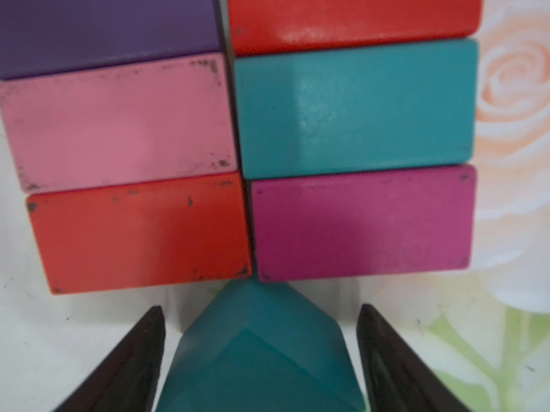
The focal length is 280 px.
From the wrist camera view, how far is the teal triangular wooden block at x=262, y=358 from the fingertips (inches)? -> Approximately 1.0 in
